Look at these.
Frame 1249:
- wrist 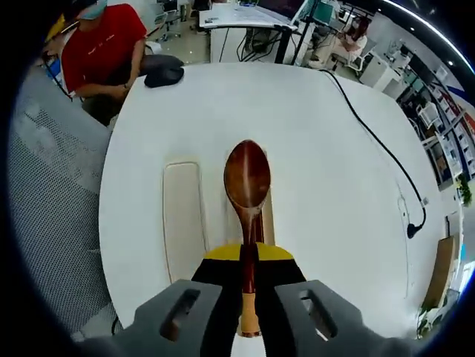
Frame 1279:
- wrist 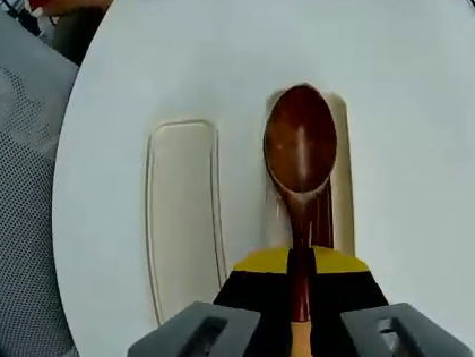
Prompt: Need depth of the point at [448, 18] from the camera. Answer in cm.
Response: 16.1 centimetres.

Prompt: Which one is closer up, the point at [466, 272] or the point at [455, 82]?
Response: The point at [466, 272].

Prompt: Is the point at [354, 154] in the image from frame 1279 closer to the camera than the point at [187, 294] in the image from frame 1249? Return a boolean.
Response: False

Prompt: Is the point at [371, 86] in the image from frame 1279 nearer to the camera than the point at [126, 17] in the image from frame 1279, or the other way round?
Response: The point at [371, 86] in the image from frame 1279.

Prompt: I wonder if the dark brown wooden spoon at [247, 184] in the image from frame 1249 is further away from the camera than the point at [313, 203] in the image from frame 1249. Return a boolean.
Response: False

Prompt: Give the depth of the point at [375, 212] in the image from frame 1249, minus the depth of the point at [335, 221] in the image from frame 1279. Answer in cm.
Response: 7.1 centimetres.

